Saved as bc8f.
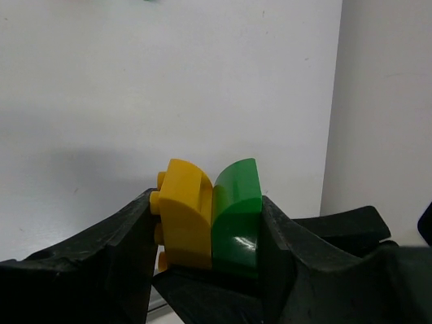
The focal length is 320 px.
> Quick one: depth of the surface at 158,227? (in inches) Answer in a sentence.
The surface at 158,227 appears at a camera distance of 5.3 inches.
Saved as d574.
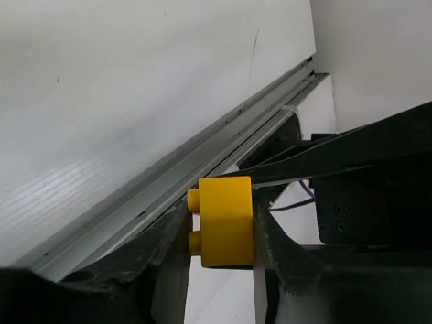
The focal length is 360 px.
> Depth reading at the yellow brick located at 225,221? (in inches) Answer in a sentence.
The distance from the camera to the yellow brick located at 225,221 is 5.1 inches.
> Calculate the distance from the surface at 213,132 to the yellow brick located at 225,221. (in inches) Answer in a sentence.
The yellow brick located at 225,221 lies at a distance from the surface at 213,132 of about 13.5 inches.
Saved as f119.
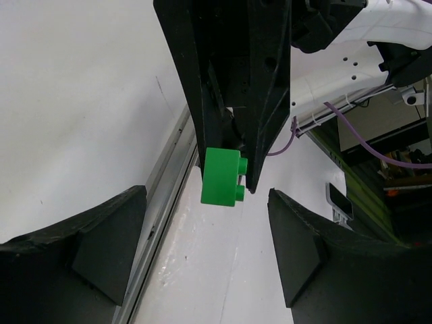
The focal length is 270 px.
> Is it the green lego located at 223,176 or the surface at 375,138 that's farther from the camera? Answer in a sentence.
Of the green lego located at 223,176 and the surface at 375,138, the more distant from the viewpoint is the surface at 375,138.
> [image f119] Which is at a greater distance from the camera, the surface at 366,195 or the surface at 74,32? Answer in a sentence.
Checking the surface at 366,195 against the surface at 74,32, the farther from the camera turns out to be the surface at 366,195.
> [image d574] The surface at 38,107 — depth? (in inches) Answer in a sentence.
The depth at the surface at 38,107 is 11.1 inches.
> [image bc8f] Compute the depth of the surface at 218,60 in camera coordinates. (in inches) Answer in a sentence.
Along the camera's viewing axis, the surface at 218,60 is 17.3 inches out.
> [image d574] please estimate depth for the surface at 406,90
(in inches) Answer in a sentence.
The camera sees the surface at 406,90 at a depth of 27.3 inches.
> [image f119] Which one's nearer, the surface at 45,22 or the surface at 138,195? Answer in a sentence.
The nearer to the camera, of the surface at 45,22 and the surface at 138,195, is the surface at 138,195.
